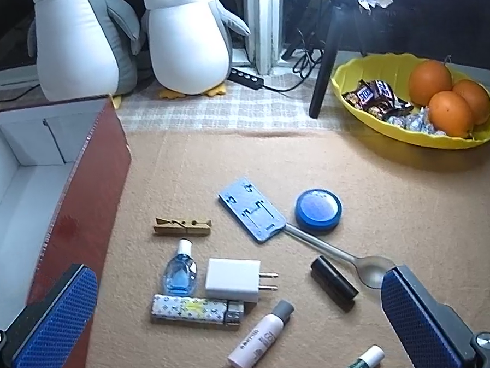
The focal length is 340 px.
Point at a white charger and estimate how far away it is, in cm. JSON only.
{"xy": [232, 279], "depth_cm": 28.2}
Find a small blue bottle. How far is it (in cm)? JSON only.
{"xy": [181, 272], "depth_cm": 30.1}
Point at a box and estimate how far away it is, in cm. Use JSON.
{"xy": [25, 205], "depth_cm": 37.3}
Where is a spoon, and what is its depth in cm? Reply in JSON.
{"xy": [372, 269], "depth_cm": 29.8}
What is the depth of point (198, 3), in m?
0.422
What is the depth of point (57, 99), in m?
0.485
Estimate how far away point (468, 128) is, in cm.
38.5
